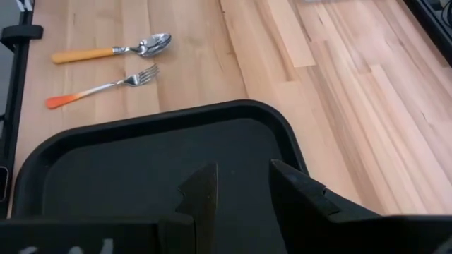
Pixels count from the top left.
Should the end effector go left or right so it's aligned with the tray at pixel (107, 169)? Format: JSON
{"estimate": "left"}
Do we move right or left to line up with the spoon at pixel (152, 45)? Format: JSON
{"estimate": "left"}
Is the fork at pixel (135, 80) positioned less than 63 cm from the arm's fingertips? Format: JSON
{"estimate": true}
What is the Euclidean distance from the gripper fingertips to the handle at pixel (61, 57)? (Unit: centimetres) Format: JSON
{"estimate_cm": 39.6}
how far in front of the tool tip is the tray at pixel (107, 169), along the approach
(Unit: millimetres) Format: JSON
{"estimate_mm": 168}
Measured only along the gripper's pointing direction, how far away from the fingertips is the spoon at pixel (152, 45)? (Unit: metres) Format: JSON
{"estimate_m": 0.309}
